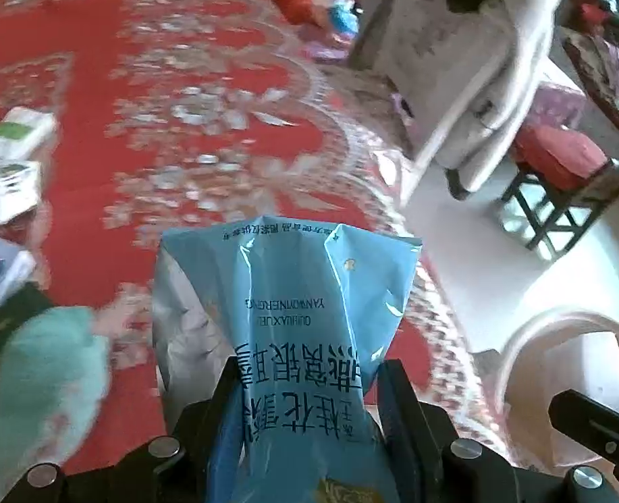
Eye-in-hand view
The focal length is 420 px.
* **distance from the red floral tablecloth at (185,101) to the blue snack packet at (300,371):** 32.8 centimetres
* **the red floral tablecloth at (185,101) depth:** 35.8 centimetres
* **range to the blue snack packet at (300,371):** 10.2 centimetres
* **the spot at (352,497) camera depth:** 8.3 centimetres
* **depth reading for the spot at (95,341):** 18.5 centimetres
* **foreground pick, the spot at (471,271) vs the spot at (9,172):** the spot at (9,172)
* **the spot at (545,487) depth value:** 6.5 centimetres
